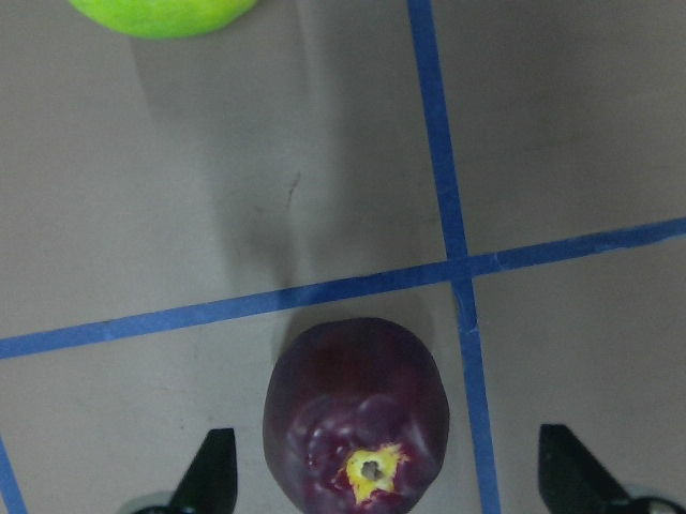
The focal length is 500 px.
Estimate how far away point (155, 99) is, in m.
0.214
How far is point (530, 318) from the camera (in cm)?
24.0
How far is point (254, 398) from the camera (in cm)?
24.4
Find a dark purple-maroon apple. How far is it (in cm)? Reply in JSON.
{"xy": [356, 425], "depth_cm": 16.8}
